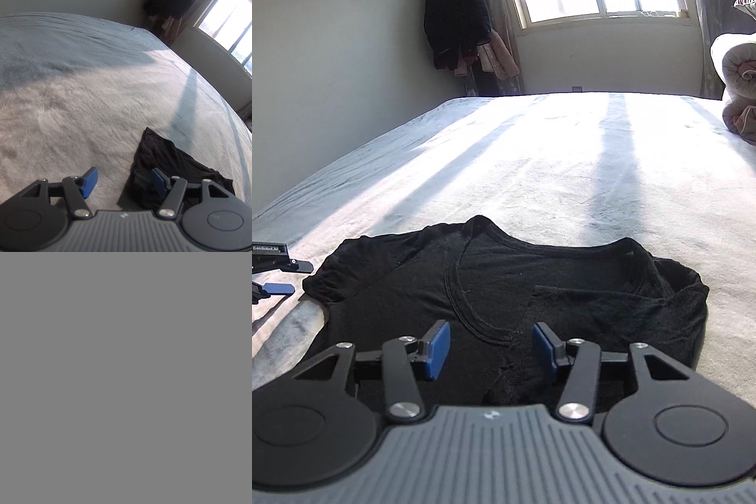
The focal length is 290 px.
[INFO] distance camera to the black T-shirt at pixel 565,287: 262 mm
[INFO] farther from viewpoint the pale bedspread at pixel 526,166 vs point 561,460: The pale bedspread at pixel 526,166
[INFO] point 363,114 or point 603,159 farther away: Point 363,114
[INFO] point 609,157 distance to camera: 484 mm
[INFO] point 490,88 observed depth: 2242 mm
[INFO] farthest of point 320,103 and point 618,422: Point 320,103
